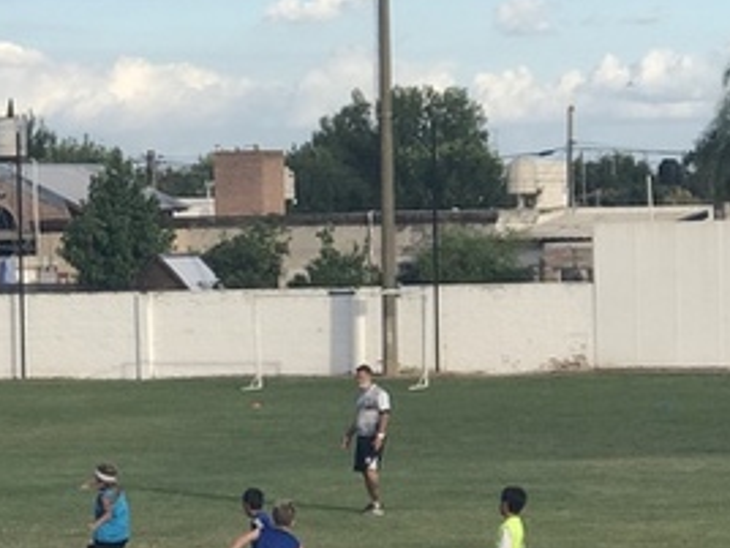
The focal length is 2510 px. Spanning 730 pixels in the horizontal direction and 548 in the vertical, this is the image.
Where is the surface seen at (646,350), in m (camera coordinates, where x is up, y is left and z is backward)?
(-2.05, -7.54, -68.32)

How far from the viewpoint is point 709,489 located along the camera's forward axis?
38684 millimetres

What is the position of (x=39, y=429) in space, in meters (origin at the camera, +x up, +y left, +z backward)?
(-3.38, 7.07, -54.28)

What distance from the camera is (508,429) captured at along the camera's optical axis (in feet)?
169

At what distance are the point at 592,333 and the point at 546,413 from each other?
1366 cm

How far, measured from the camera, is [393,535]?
3328 cm

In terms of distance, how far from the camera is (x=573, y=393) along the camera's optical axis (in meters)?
61.1

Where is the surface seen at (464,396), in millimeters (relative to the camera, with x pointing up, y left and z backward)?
(-2984, -2404, -61468)

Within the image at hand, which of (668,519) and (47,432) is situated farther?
(47,432)

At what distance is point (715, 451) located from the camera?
4555 centimetres

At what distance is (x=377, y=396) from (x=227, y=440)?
13929 mm

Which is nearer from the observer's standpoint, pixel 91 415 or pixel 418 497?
pixel 418 497

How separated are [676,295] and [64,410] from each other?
17.7 metres

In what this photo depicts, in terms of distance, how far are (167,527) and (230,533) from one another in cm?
109

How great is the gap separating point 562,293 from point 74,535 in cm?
3670

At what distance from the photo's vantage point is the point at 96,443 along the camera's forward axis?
164 feet

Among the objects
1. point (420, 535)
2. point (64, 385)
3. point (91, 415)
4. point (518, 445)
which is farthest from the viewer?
point (64, 385)

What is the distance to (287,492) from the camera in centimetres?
3932

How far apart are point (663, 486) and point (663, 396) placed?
2033 cm

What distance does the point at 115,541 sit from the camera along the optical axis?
27279mm

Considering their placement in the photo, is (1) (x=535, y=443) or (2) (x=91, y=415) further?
(2) (x=91, y=415)

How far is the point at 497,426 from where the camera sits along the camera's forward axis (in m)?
52.3

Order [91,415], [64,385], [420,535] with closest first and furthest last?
[420,535]
[91,415]
[64,385]
